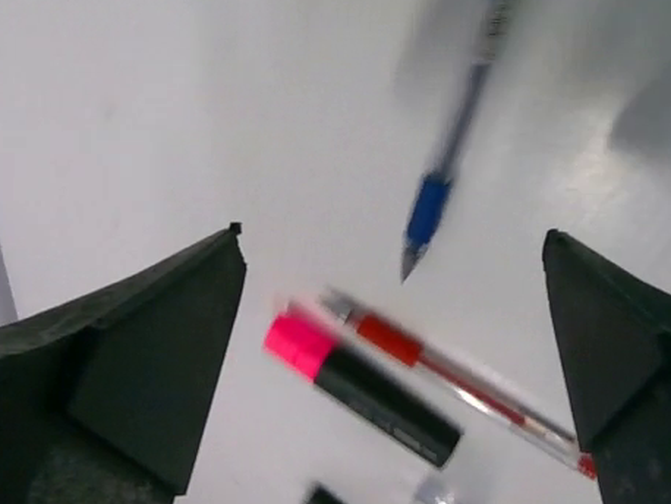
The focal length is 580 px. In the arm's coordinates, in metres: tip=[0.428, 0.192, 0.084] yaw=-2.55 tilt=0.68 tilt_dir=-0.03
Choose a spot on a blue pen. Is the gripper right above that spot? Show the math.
Blue pen: pixel (463, 126)
Spot straight below the gripper: (495, 159)
Error right in the image ≈ -0.012 m
Error up in the image ≈ 0.009 m
Image right, in the arm's axes = (cos(yaw), sin(yaw)) = (cos(-2.55), sin(-2.55)) = (-0.830, -0.558)
Image up, in the arm's axes = (-sin(yaw), cos(yaw)) = (0.558, -0.830)
Move = error right × image right + error up × image up = -0.012 × (-0.830, -0.558) + 0.009 × (0.558, -0.830) = (0.015, -0.001) m
Goal = tip + move = (0.428, 0.192) + (0.015, -0.001) = (0.443, 0.191) m
Length of the move = √(0.015² + (-0.001)²) = 0.015 m
Lined up (within 0.02 m)? 0.015 < 0.02, so yes
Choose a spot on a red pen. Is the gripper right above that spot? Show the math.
Red pen: pixel (453, 380)
Spot straight below the gripper: (495, 159)
Error right in the image ≈ -0.011 m
Error up in the image ≈ -0.107 m
Image right, in the arm's axes = (cos(yaw), sin(yaw)) = (cos(-2.55), sin(-2.55)) = (-0.830, -0.558)
Image up, in the arm's axes = (-sin(yaw), cos(yaw)) = (0.558, -0.830)
Move = error right × image right + error up × image up = -0.011 × (-0.830, -0.558) + (-0.107) × (0.558, -0.830) = (-0.051, 0.095) m
Goal = tip + move = (0.428, 0.192) + (-0.051, 0.095) = (0.377, 0.287) m
Length of the move = √((-0.051)² + 0.095²) = 0.108 m
Lined up (within 0.02 m)? 0.108 ≥ 0.02, so no
